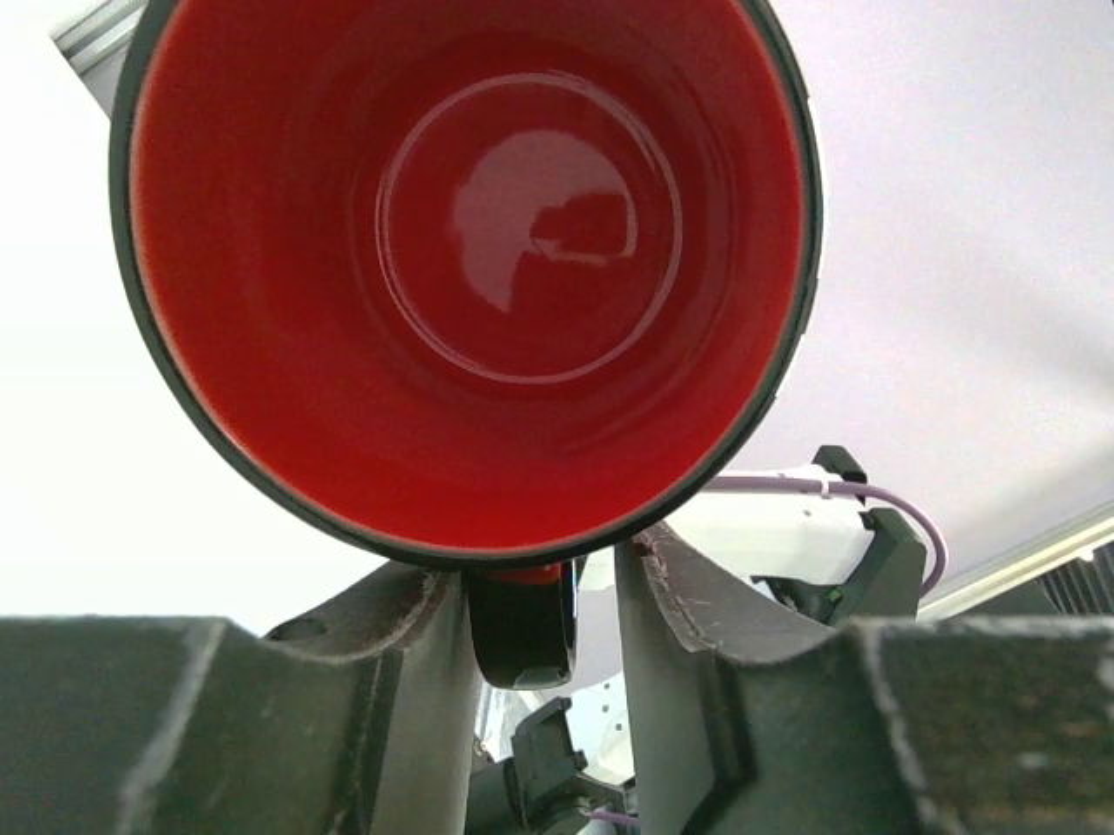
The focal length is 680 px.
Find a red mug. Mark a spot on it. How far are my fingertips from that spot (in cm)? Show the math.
Where the fingertips would meet: at (554, 504), depth ~ 14.9 cm
Red mug: at (470, 260), depth ~ 13.5 cm
Ahead = object depth - fingertip depth = 13.5 - 14.9 = -1.4 cm
Right of the fingertips ~ -1.6 cm
Down from the fingertips ~ -5.0 cm
Distance = sqrt(ahead**2 + right**2 + down**2) = sqrt((-1.4)**2 + (-1.6)**2 + (-5.0)**2) = 5.4 cm
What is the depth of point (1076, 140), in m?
0.71
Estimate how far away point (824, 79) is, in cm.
69.3
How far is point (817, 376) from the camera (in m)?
0.78
